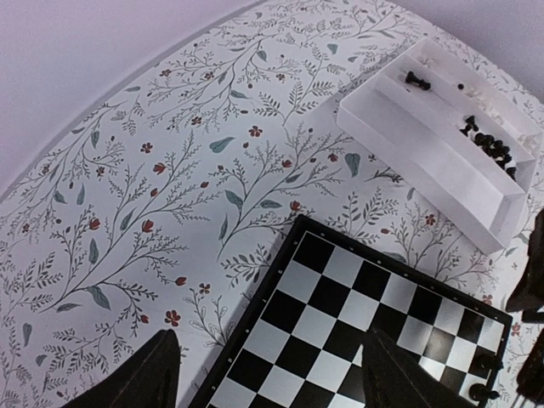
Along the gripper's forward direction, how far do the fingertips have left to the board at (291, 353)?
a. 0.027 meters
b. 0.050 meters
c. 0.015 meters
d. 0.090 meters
d.
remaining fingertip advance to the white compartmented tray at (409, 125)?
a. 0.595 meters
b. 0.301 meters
b.
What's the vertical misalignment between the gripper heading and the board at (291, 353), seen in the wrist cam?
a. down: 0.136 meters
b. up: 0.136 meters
a.
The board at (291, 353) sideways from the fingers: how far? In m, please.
right: 0.019 meters
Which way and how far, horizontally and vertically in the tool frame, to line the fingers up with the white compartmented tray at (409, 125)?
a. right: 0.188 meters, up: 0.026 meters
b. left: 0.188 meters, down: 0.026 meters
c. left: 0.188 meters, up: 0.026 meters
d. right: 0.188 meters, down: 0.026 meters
a.
